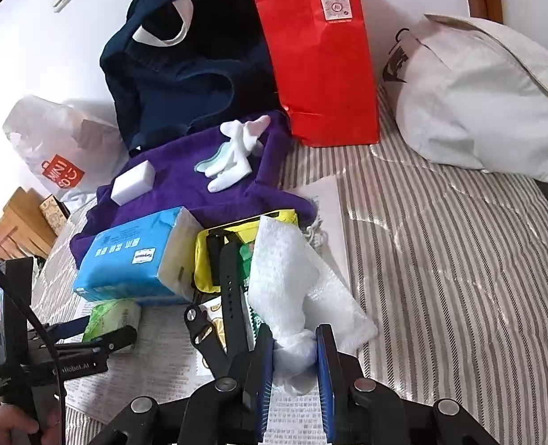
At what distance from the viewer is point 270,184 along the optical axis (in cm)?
30.4

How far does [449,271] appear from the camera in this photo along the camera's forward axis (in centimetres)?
18.7

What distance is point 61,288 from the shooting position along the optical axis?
1.230 ft

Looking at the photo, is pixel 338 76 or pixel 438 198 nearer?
pixel 438 198

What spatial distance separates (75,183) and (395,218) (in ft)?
2.052

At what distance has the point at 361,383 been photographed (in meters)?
0.069

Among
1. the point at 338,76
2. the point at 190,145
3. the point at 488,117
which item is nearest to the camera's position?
the point at 488,117

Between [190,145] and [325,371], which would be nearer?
[325,371]

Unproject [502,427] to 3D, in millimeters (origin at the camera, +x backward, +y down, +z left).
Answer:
(-91, 128, -150)

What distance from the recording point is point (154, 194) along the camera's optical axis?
41.8cm

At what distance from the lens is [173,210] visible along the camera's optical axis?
0.268 m

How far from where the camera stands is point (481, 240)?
0.635ft

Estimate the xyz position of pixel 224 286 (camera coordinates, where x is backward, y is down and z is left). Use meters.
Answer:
(-0.223, 0.053, 0.042)

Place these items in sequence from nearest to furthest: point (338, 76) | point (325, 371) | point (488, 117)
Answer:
1. point (325, 371)
2. point (488, 117)
3. point (338, 76)

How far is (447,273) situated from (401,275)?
0.040 m

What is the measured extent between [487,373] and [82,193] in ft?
2.486

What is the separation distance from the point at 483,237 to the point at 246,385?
0.236 metres

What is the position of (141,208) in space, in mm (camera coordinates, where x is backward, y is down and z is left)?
(-409, -29, 215)

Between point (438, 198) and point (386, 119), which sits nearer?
point (438, 198)

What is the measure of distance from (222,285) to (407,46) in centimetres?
38.4

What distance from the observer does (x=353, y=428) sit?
55 mm

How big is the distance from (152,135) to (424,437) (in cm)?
54.6

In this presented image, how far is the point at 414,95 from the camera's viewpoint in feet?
0.840
